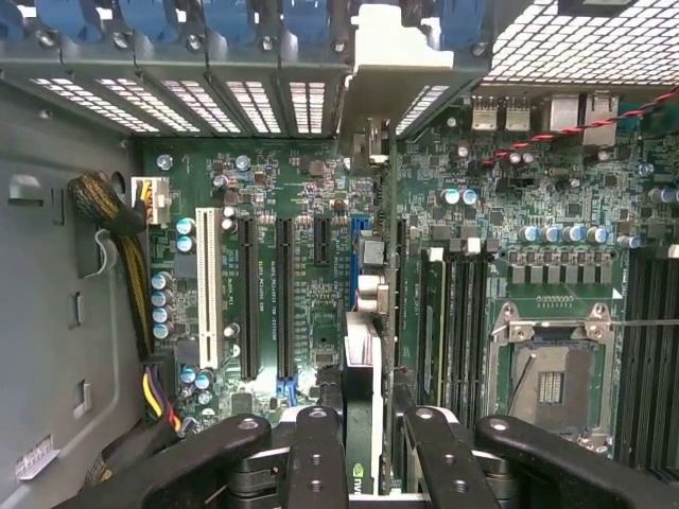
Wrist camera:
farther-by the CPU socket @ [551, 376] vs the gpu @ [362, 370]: 11.9 centimetres
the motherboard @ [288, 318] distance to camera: 23.3 centimetres
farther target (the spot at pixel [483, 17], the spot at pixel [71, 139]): the spot at pixel [71, 139]
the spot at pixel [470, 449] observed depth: 9.8 centimetres
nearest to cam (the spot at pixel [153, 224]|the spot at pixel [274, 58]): the spot at pixel [274, 58]
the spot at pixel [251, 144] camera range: 22.5 centimetres
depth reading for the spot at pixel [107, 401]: 19.7 centimetres
